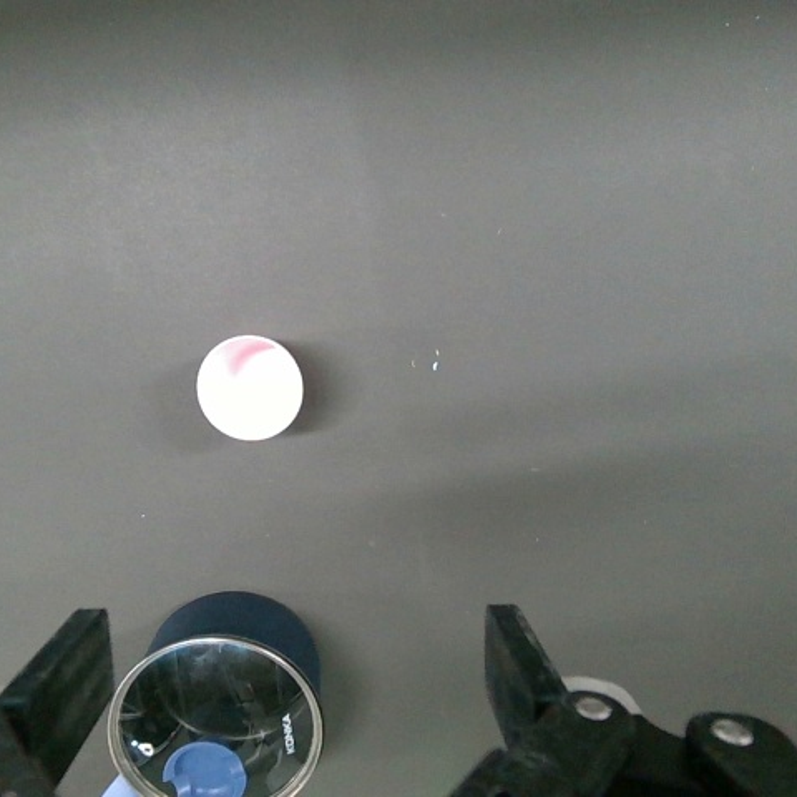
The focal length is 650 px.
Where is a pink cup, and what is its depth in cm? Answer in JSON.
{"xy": [248, 389], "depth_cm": 46.7}
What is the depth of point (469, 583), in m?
0.583
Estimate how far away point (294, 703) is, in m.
0.518
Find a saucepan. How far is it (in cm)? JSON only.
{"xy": [234, 714], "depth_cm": 52.5}
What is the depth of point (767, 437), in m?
0.558
